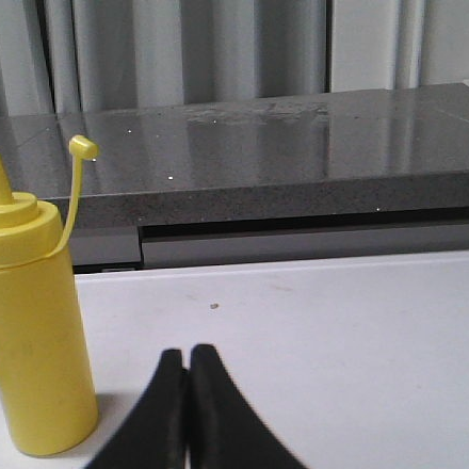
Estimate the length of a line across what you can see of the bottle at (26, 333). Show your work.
True span ≈ 17.8 cm
Opposite edges: (26, 192), (26, 453)
Span in the image = 453 − 192 = 261 px
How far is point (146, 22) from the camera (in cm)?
112.7
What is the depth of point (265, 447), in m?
0.075
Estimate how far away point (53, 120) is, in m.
1.055
